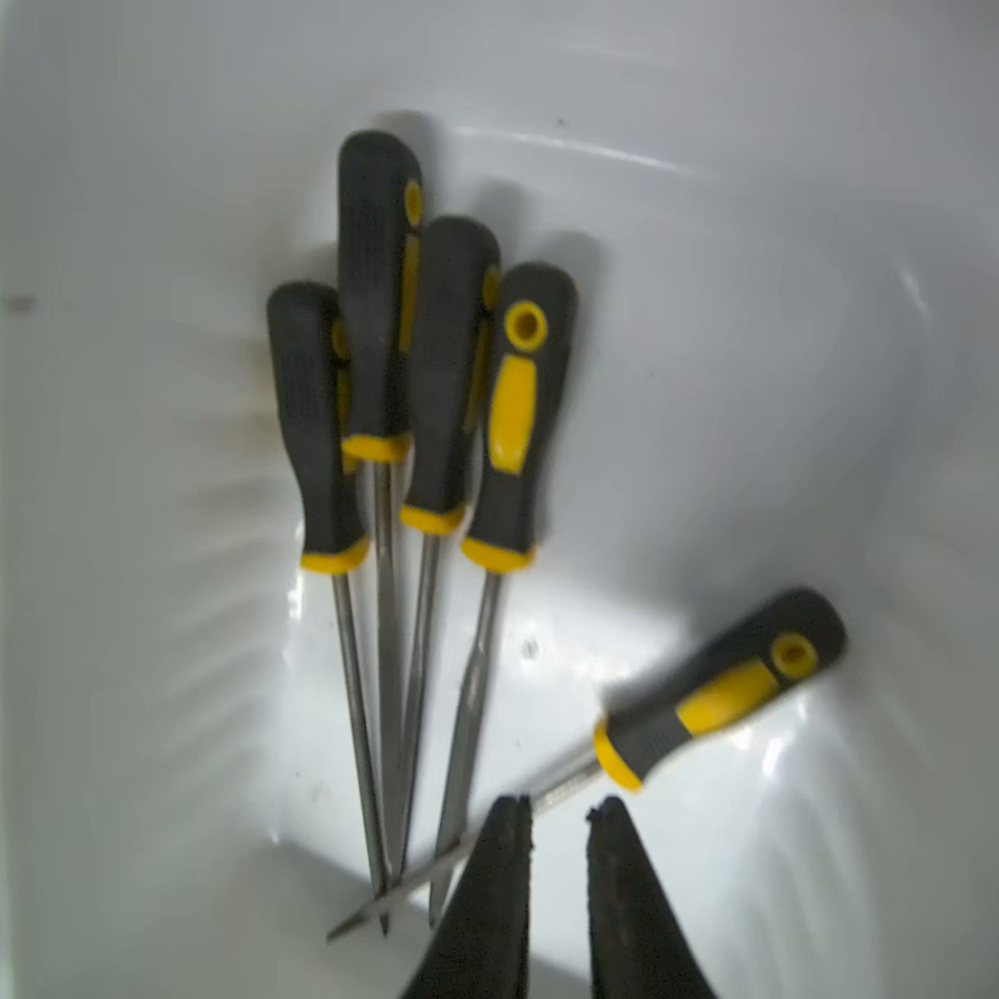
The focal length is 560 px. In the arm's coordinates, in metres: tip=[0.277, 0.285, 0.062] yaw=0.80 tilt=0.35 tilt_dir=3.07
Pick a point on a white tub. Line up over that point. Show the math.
White tub: at (983, 369)
Going straight down, the gripper lands at: (615, 685)
Offset right in the image ≈ 0.070 m
Offset up in the image ≈ 0.072 m
Image right, in the arm's axes = (cos(yaw), sin(yaw)) = (cos(0.80), sin(0.80)) = (0.697, 0.717)
Image up, in the arm's axes = (-sin(yaw), cos(yaw)) = (-0.717, 0.697)
Move = offset right · image right + offset up · image up = 0.070 · (0.697, 0.717) + 0.072 · (-0.717, 0.697) = (-0.003, 0.100) m
New position = tip + move = (0.277, 0.285) + (-0.003, 0.100) = (0.274, 0.385) m
Distance to move = √((-0.003)² + 0.100²) = 0.100 m
Lined up already (within 0.02 m)? 0.100 ≥ 0.02, so no
